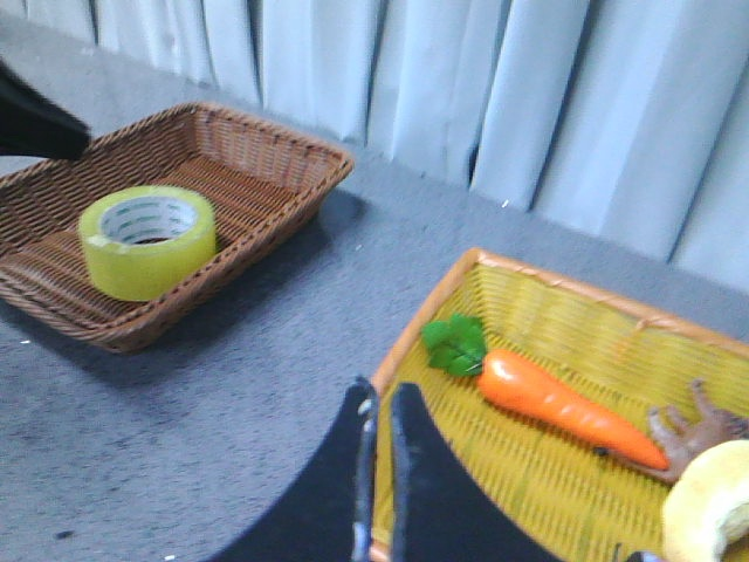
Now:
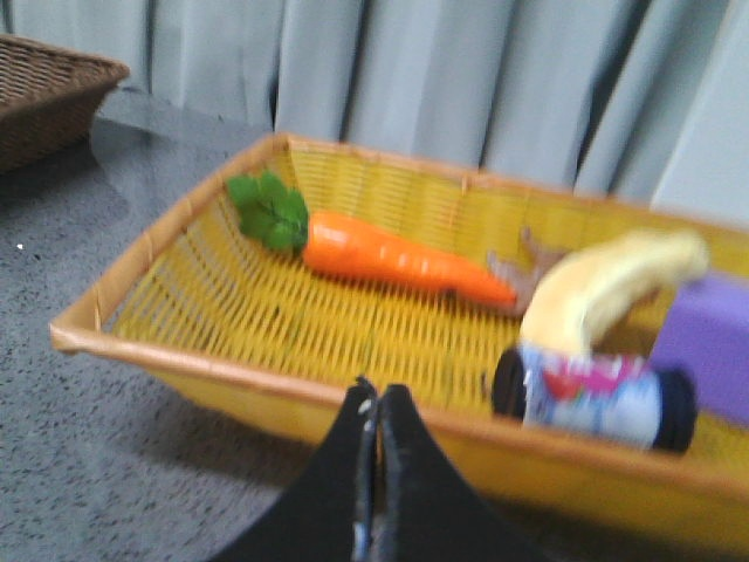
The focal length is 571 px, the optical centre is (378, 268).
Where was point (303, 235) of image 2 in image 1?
[479, 368]
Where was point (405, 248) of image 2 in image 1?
[569, 399]
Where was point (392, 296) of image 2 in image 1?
[550, 435]
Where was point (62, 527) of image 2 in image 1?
out of view
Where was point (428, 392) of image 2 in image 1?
[565, 553]
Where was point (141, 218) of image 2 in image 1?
[353, 314]
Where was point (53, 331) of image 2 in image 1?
hidden
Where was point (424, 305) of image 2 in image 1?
[578, 452]
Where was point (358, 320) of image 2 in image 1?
[516, 461]
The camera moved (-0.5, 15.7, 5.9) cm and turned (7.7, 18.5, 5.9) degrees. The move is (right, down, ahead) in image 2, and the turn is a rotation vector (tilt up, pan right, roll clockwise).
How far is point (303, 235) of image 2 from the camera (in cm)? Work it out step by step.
Match in image 1: (479, 368)
Lens distortion: small
With the camera's turn undone = (479, 368) rotated by (-7.7, -18.5, -5.9) degrees = (307, 447)
Parallax in y = 447 - 235 = 212 px
Pixels from centre = 447 - 268 = 179 px
Depth = (focal length * move down - pixels from centre * move ahead) / parallax = (571 * 15.7 - 179 * 5.9) / 212 = (8964.7 - 1056.1) / 212 = 7908.6 / 212 = 37.3 cm
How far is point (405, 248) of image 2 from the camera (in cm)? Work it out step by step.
Match in image 1: (569, 399)
Lens distortion: small
With the camera's turn undone = (569, 399) rotated by (-7.7, -18.5, -5.9) degrees = (397, 462)
Parallax in y = 462 - 248 = 214 px
Pixels from centre = 462 - 268 = 194 px
Depth = (focal length * move down - pixels from centre * move ahead) / parallax = (571 * 15.7 - 194 * 5.9) / 214 = (8964.7 - 1144.6) / 214 = 7820.1 / 214 = 36.5 cm
